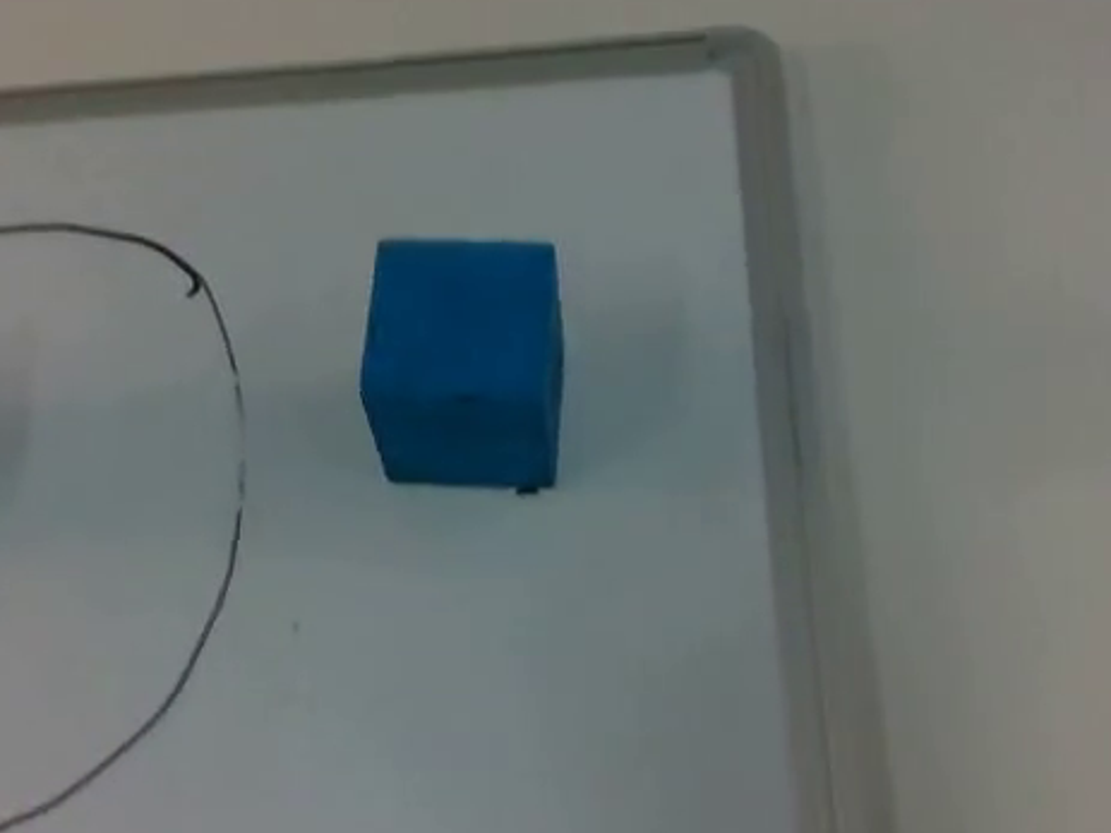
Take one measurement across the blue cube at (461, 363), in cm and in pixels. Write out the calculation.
Actual size ≈ 6.9 cm
Edge pixels: (461, 241), (461, 486)
Size in pixels = 486 - 241 = 245 px
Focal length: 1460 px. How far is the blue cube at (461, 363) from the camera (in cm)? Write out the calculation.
Distance = focal length * actual size / size in pixels = 1460 * 6.9 / 245 = 41.1 cm
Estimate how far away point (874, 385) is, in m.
0.43
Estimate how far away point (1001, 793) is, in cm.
37.1
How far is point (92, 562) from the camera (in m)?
0.43
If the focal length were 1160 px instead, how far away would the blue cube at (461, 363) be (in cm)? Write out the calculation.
Distance = focal length * actual size / size in pixels = 1160 * 6.9 / 245 = 32.7 cm
